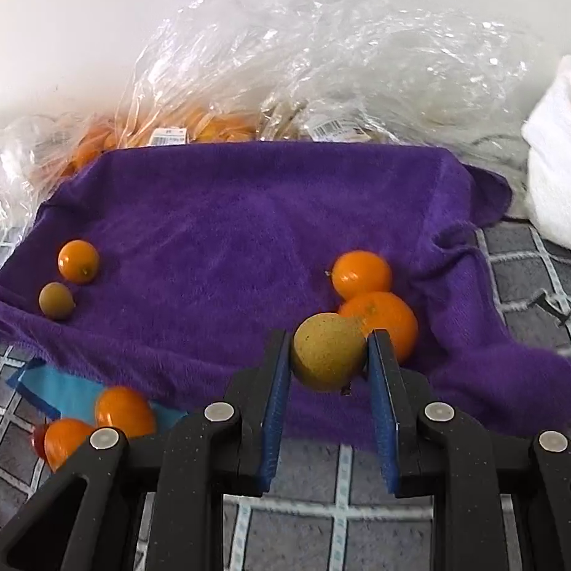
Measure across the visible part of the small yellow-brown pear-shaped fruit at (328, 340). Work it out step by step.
True size ≈ 2.4 cm
Edges: (328, 313), (328, 391)
Apparent size = 391 - 313 = 78 px
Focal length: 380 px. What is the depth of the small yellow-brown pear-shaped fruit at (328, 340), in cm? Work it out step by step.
Depth = focal length · true size / apparent size = 380 · 2.4 / 78 = 11.7 cm
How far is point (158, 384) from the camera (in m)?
0.17
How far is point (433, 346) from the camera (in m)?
0.18
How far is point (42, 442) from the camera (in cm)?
13.9
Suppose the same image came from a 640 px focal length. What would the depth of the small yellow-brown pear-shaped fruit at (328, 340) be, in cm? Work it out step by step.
Depth = focal length · true size / apparent size = 640 · 2.4 / 78 = 19.7 cm
